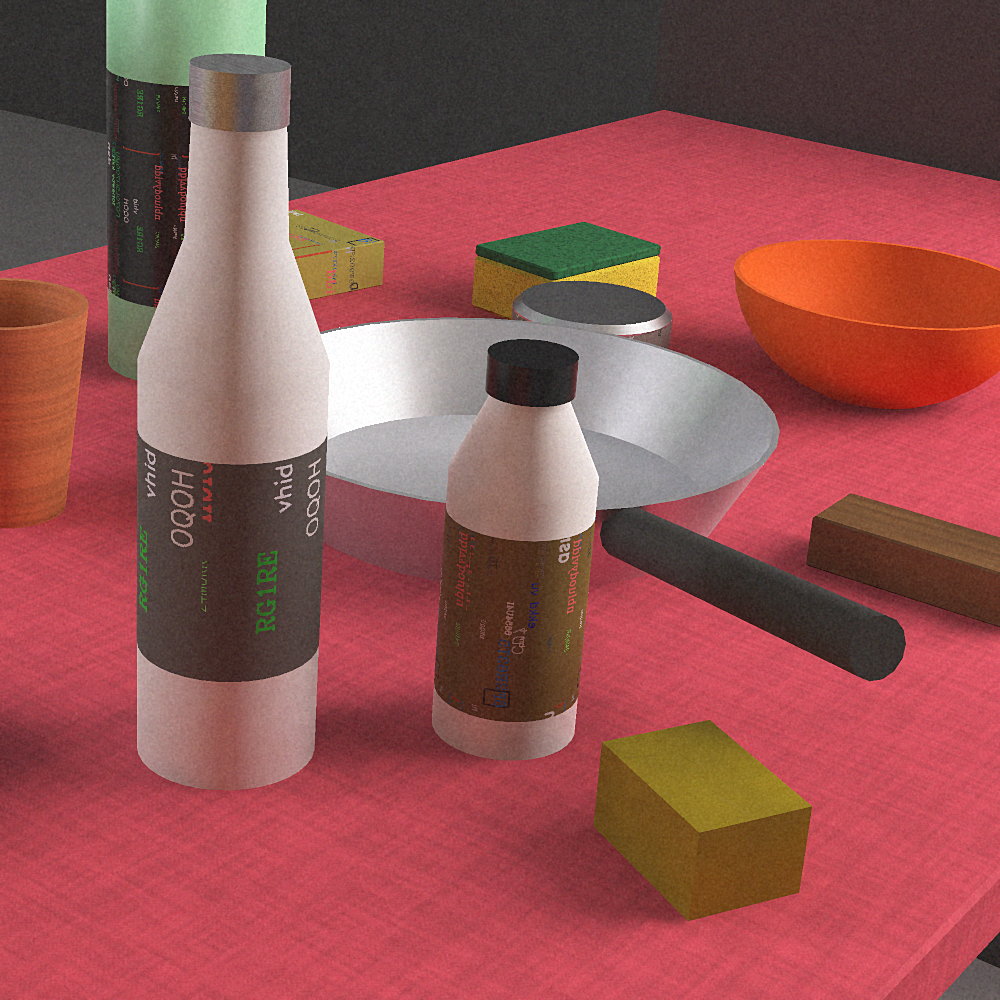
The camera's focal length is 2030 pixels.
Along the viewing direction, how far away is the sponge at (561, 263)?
Around 112.8 cm
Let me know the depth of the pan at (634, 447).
Around 96.5 cm
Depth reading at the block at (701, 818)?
Around 60.8 cm
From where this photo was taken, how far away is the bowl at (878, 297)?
Around 113.6 cm
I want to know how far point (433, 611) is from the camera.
Around 79.6 cm
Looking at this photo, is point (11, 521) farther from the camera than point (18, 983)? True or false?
True
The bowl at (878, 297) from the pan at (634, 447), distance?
Around 24.2 cm
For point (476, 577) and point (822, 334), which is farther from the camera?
Point (822, 334)
